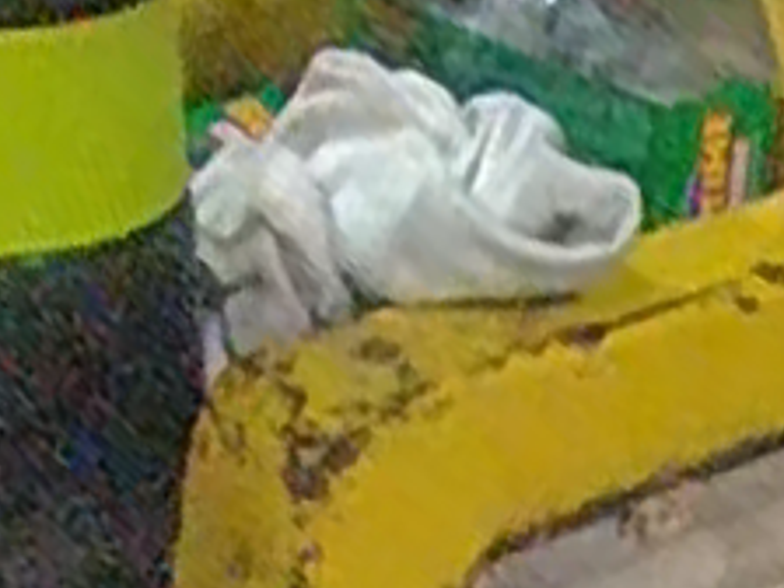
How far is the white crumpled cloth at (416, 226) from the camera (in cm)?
46.9
